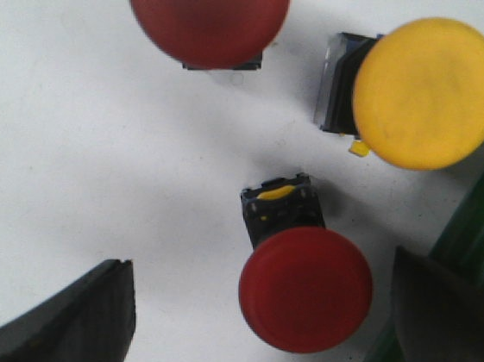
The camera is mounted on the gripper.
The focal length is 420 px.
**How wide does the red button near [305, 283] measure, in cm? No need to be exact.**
4 centimeters

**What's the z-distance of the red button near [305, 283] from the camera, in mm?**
119 millimeters

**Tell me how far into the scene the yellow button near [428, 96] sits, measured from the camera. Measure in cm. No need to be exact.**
11 centimeters

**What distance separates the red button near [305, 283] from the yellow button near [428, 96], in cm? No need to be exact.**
6 centimeters

